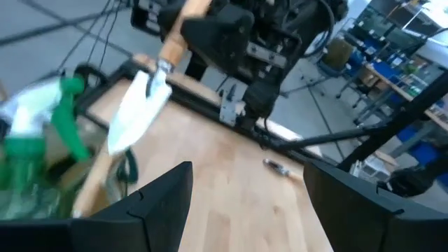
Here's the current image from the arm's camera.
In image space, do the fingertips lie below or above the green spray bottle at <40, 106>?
Below.
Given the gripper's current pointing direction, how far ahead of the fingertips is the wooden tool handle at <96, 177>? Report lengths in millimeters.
99 mm.
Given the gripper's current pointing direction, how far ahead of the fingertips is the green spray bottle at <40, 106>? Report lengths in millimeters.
111 mm.
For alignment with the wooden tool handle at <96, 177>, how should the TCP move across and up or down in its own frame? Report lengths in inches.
5.5 in left, 2.7 in down.
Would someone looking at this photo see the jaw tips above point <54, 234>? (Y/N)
Y.
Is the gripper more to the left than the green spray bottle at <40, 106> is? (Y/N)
N.
